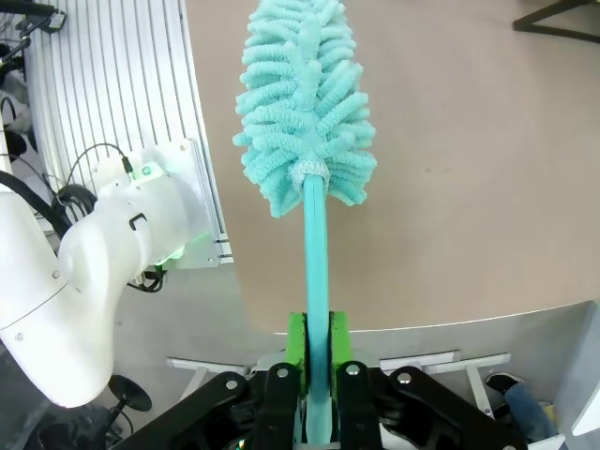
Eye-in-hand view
Measure how far the surface at (23, 427) and the surface at (386, 329) are from each other.
About 224.7 centimetres.
what depth is the surface at (165, 350) at
It's about 167.2 centimetres away.
I need to know which is nearer the camera, the surface at (489, 40) or the surface at (23, 427).
It looks like the surface at (489, 40) is nearer.
Does the surface at (136, 30) or the surface at (477, 364) sit farther from the camera?
It would be the surface at (477, 364).
If I drew a straight line from the surface at (136, 30) to the surface at (41, 163), how long would it be?
36.9 centimetres
I'm wondering how far the surface at (165, 350) is from the surface at (489, 40).
Estimated: 183.8 centimetres.
farther from camera: the surface at (386, 329) than the surface at (41, 163)? Yes or no?
no
